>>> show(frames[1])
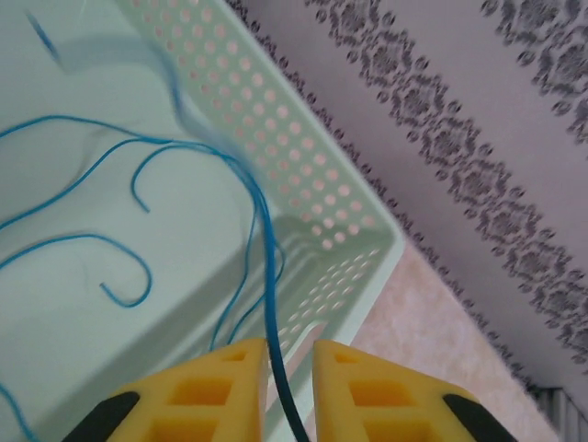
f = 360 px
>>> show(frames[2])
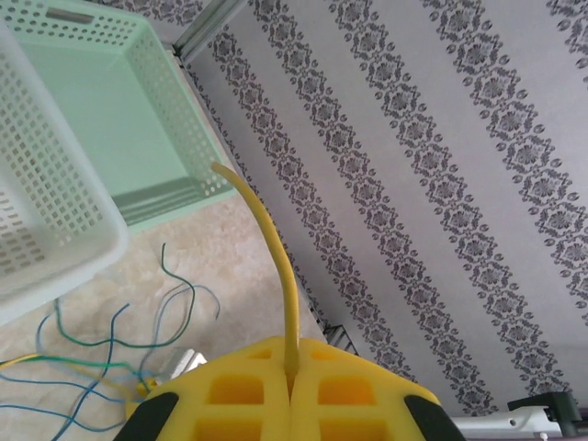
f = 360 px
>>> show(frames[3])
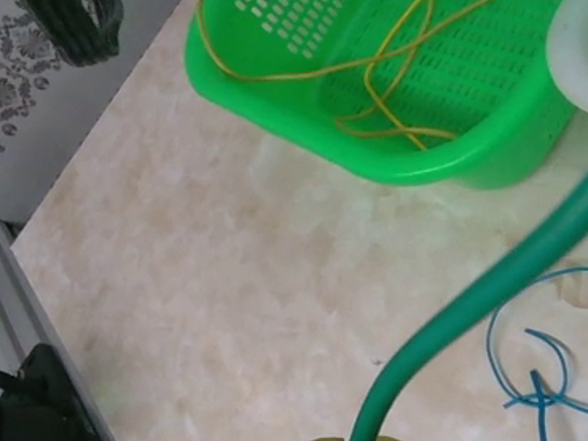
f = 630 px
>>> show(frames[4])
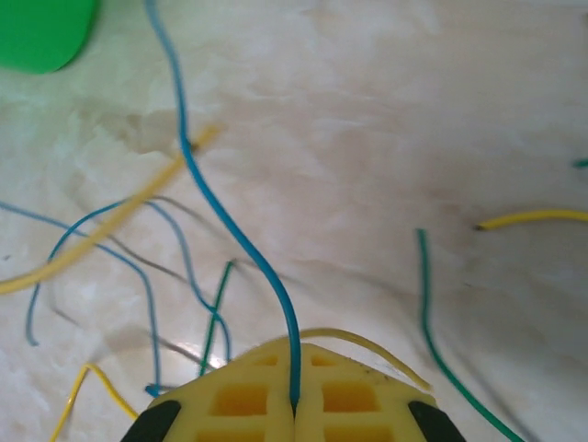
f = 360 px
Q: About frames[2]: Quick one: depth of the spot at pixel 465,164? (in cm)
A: 61.9 cm
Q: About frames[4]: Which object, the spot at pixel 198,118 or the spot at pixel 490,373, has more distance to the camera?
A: The spot at pixel 198,118
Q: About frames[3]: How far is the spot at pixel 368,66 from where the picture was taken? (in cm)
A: 43.8 cm
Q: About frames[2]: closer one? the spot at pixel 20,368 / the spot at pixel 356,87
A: The spot at pixel 20,368
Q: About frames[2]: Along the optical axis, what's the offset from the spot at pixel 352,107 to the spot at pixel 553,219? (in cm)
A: -10.5 cm
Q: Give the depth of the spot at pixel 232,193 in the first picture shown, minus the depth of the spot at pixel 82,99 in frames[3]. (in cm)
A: -41.6 cm
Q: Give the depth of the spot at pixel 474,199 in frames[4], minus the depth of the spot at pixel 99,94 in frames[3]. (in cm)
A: -57.0 cm
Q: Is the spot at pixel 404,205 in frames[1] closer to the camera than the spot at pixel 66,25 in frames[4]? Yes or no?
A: No
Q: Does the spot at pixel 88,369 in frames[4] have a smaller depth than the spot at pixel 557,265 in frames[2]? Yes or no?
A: Yes
